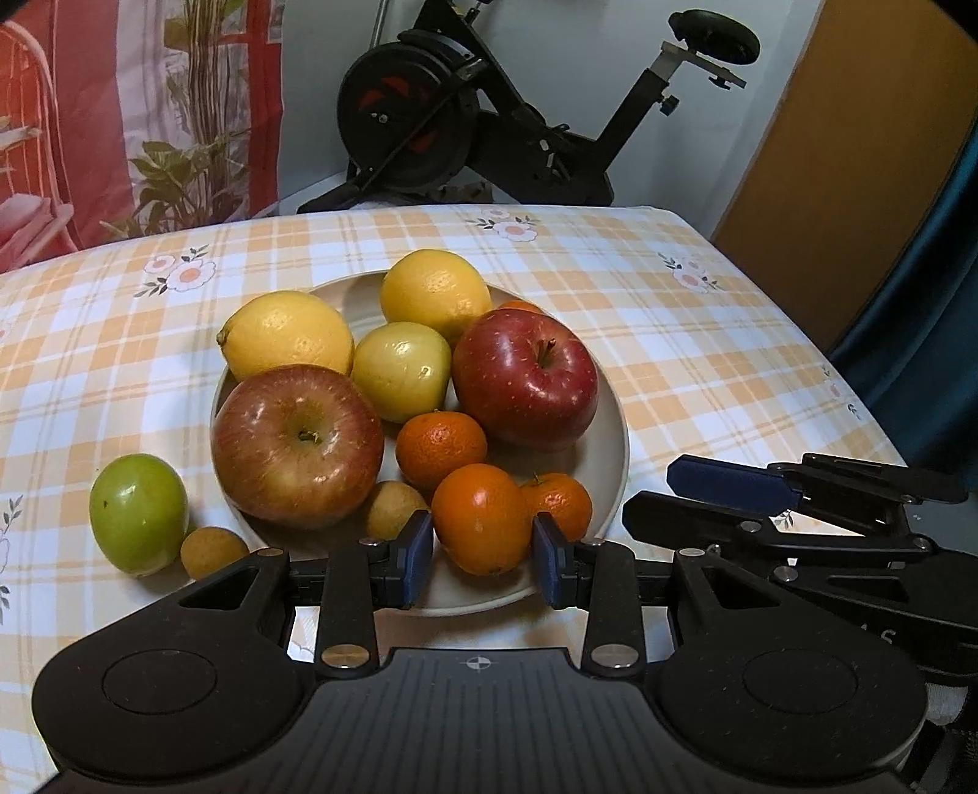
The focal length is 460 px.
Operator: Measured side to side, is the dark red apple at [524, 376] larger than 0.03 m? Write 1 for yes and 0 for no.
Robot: 1
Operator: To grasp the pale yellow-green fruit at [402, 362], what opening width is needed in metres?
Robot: My estimate is 0.042 m.
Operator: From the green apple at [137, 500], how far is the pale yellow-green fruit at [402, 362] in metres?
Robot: 0.123 m or so.
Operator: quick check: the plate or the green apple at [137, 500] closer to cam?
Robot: The green apple, it seems.
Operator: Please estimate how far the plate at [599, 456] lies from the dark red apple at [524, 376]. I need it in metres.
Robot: About 0.063 m.
